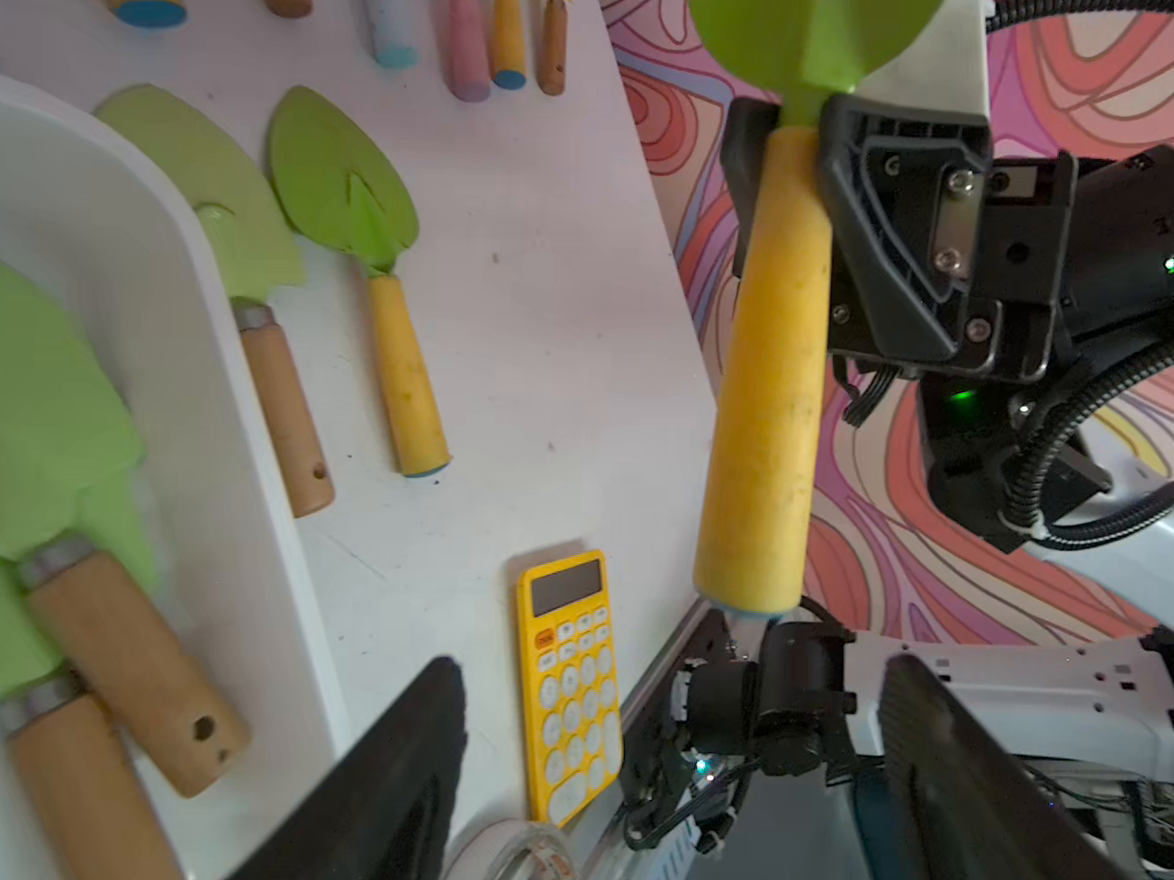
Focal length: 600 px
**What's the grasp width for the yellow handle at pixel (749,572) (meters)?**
0.022 meters

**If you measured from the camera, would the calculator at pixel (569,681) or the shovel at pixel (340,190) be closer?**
the shovel

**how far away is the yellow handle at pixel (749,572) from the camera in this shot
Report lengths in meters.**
0.127 meters

